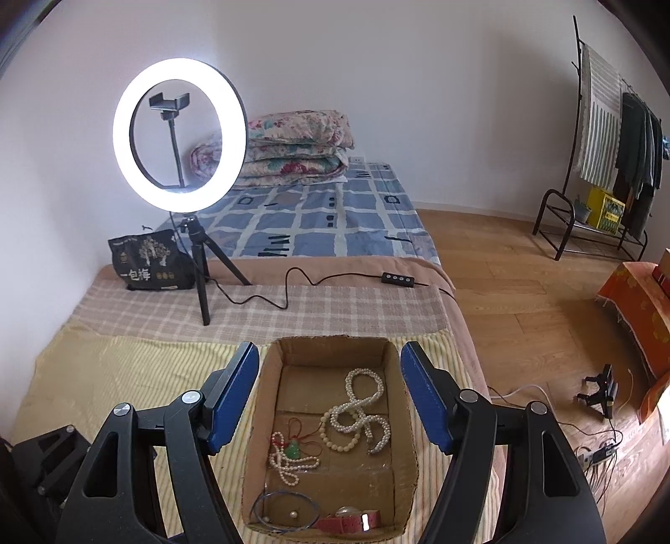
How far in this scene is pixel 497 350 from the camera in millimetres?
731

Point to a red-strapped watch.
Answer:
(349, 521)

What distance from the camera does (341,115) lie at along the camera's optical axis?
45.14 inches

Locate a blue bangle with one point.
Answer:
(284, 508)

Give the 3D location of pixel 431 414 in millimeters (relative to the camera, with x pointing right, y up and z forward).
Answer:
(35, -47, 75)

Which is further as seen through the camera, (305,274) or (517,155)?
(517,155)

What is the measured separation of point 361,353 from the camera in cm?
35.5

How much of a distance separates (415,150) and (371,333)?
4.527ft

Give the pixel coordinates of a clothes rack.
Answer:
(570, 151)

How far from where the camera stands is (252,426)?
0.25 metres

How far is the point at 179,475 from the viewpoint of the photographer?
41mm

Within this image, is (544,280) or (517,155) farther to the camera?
(517,155)

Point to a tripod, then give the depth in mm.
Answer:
(200, 254), 434 mm

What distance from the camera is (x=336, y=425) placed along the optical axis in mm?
295

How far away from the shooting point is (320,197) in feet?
3.16

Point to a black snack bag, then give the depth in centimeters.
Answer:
[150, 261], 49.4 centimeters

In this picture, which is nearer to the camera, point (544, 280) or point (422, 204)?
point (544, 280)

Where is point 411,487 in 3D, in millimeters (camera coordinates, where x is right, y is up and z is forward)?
(85, -217, 192)

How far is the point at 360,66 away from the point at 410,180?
2.595 ft

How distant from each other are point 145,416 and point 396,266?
1.851 feet

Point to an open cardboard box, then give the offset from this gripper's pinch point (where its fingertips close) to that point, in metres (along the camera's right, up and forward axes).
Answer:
(268,414), offset (-0.080, -0.139, 0.163)

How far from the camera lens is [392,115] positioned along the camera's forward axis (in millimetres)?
1265

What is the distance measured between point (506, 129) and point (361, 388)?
1776mm
